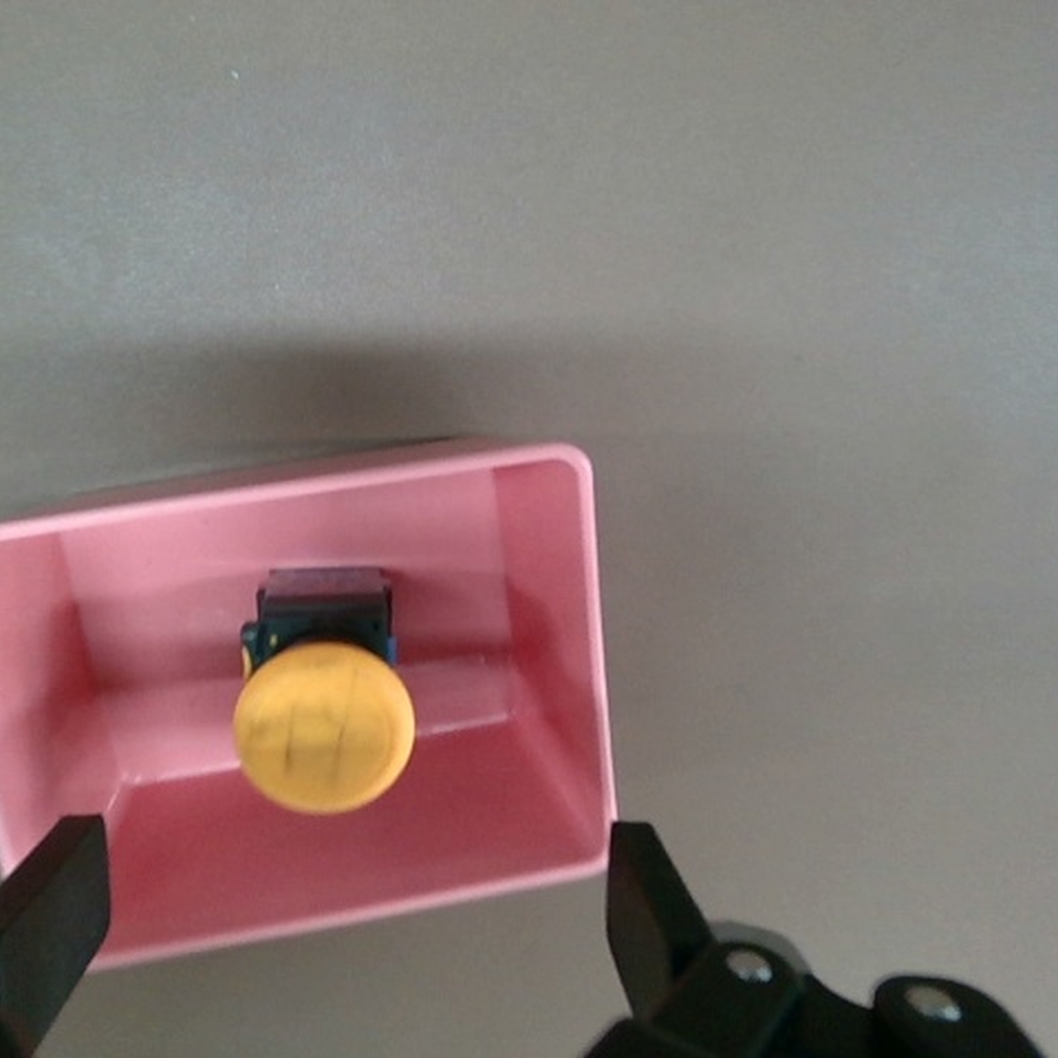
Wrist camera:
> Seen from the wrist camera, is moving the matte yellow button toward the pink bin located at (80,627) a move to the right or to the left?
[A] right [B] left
[B] left
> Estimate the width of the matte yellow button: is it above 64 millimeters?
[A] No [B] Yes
[A] No
